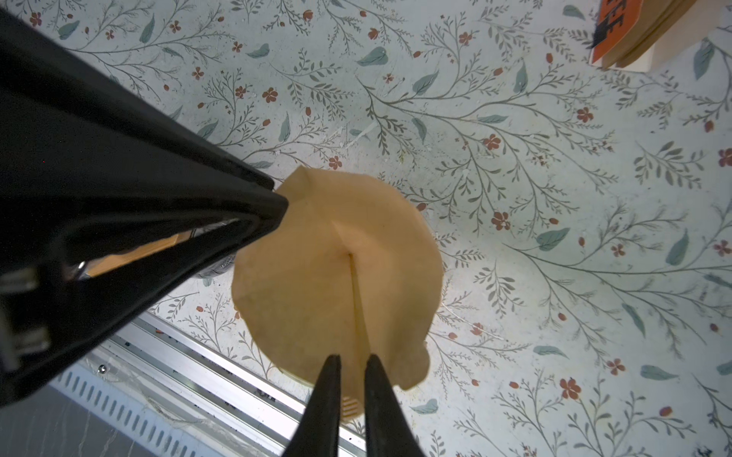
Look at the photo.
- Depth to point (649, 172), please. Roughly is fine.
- 10 inches.
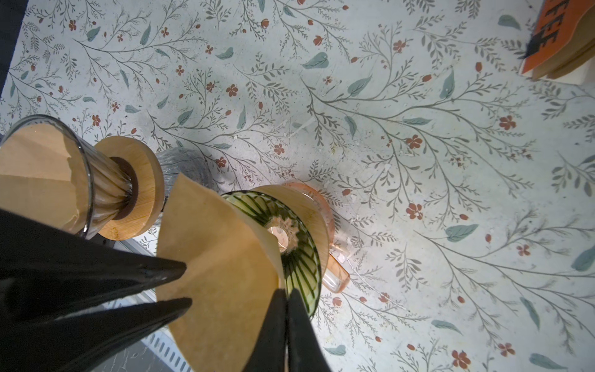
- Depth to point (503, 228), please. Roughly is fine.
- 9 inches.
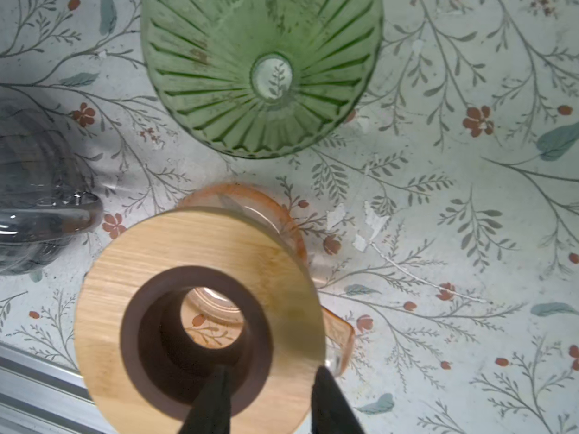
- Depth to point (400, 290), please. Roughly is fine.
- 9 inches.
